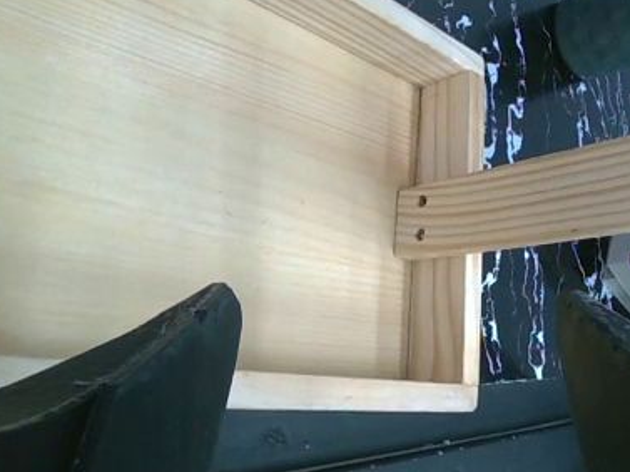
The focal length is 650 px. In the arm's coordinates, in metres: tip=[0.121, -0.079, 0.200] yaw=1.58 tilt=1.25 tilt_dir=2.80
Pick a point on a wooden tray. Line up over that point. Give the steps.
Wooden tray: at (124, 118)
Spot straight below the gripper: (85, 336)
Offset right in the image ≈ 0.006 m
Offset up in the image ≈ 0.102 m
Image right, in the arm's axes = (cos(yaw), sin(yaw)) = (cos(1.58), sin(1.58)) = (-0.009, 1.000)
Image up, in the arm's axes = (-sin(yaw), cos(yaw)) = (-1.000, -0.009)
Move = offset right × image right + offset up × image up = 0.006 × (-0.009, 1.000) + 0.102 × (-1.000, -0.009) = (-0.102, 0.005) m
New position = tip + move = (0.121, -0.079) + (-0.102, 0.005) = (0.019, -0.074) m
Distance to move = √((-0.102)² + 0.005²) = 0.102 m
Lined up before the move (within 0.02 m)? 0.102 ≥ 0.02, so no
